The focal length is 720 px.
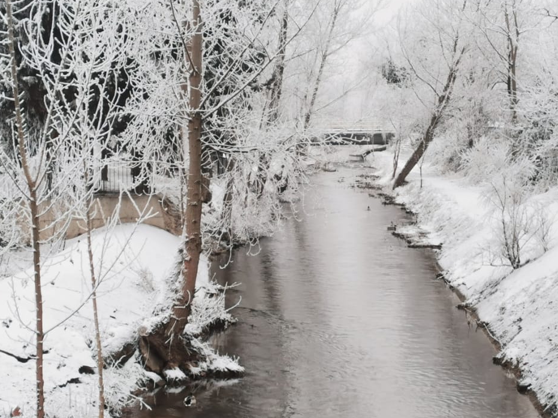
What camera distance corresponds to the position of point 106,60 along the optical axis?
5.84m

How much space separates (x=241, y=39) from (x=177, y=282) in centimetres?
395

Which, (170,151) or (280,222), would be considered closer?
(170,151)

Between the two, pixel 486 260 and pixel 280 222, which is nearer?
pixel 486 260

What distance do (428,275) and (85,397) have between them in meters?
10.7

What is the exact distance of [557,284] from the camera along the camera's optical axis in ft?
42.4

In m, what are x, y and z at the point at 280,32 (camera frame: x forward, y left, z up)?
(14.59, -0.02, 3.64)

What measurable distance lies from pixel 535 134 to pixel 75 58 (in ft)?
67.3

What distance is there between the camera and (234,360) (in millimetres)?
12048

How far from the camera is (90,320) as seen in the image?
11.3m

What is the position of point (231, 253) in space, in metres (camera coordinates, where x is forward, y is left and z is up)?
(18.14, 1.19, -1.10)

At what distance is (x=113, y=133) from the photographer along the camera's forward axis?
1607 centimetres

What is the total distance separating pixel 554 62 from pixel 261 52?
11.3 metres

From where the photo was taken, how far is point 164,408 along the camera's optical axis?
1040cm

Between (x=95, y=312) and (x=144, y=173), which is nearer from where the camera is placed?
(x=95, y=312)

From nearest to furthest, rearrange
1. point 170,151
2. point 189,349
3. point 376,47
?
point 189,349
point 170,151
point 376,47

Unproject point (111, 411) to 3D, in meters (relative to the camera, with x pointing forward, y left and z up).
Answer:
(9.79, 2.21, -2.66)

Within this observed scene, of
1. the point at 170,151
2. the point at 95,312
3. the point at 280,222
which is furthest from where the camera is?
the point at 280,222

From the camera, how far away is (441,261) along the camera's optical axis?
759 inches

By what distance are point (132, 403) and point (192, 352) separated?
5.28ft

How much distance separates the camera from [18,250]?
55.9ft

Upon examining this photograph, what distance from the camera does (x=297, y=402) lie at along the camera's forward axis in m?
10.7

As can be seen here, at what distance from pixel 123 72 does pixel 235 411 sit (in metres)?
8.08
